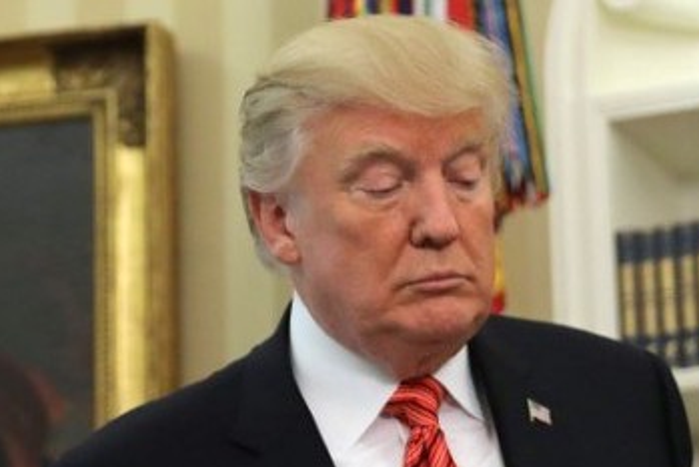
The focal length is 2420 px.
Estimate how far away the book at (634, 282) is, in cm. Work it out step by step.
Endpoints: (631, 231), (634, 344)
Actual span ~ 20.9 cm
Span in the image = sqrt((634 - 631)**2 + (344 - 231)**2) = 113 px
Distance = focal length * actual span / span in the image = 2420 * 20.9 / 113 = 447.6 cm
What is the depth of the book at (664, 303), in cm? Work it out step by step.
Endpoints: (661, 226), (669, 363)
Actual span ~ 25.0 cm
Span in the image = sqrt((669 - 661)**2 + (363 - 226)**2) = 137 px
Distance = focal length * actual span / span in the image = 2420 * 25.0 / 137 = 441.6 cm
